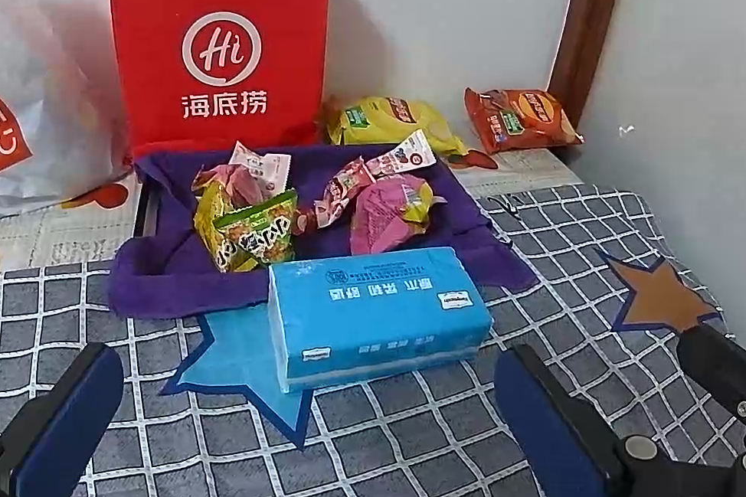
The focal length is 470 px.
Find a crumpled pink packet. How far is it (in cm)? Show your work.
Location: (387, 210)
Endpoints: (350, 232), (432, 191)
Size in the image = √((432 − 350)² + (232 − 191)²) = 92 px
Actual size ≈ 8.8 cm
Depth = focal length × actual size ÷ size in the image = 470 × 8.8 ÷ 92 = 45.0 cm
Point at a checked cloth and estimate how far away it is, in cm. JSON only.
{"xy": [241, 489], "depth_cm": 26.6}
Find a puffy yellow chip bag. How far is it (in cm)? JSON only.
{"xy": [390, 125], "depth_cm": 60.0}
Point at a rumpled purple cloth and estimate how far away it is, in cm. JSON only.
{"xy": [157, 282], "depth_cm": 36.2}
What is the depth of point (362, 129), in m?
0.584
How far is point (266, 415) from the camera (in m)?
0.316
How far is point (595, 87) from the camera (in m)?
0.679
